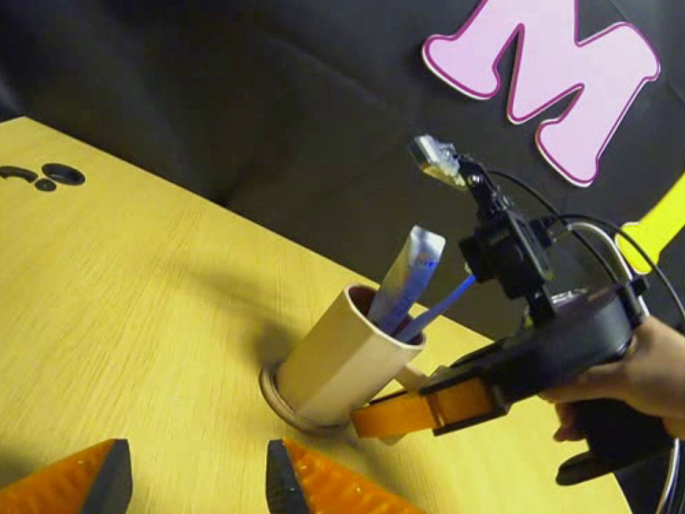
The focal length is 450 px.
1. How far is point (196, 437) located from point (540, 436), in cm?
57.0
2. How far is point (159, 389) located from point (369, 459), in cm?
18.5
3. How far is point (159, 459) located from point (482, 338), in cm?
68.2
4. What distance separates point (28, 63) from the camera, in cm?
41.2
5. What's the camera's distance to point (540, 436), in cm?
59.3
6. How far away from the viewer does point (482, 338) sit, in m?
0.787
